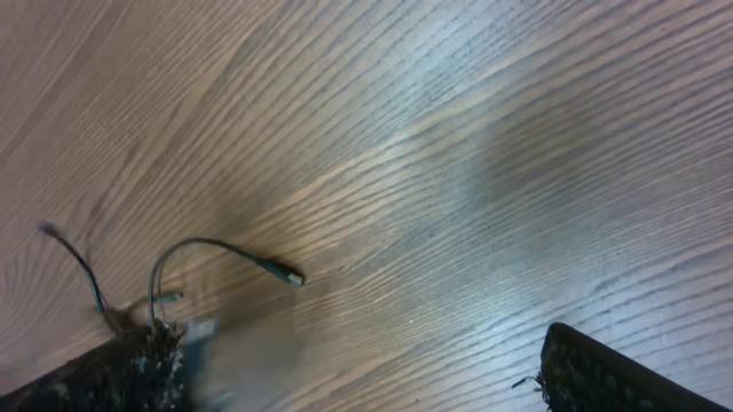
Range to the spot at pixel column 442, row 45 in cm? 24.4
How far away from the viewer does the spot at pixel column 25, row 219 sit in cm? 42.8
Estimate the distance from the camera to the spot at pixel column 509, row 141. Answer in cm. 24.9
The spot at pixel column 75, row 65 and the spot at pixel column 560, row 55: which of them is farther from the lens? spot at pixel column 75, row 65
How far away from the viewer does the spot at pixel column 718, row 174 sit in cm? 22.0
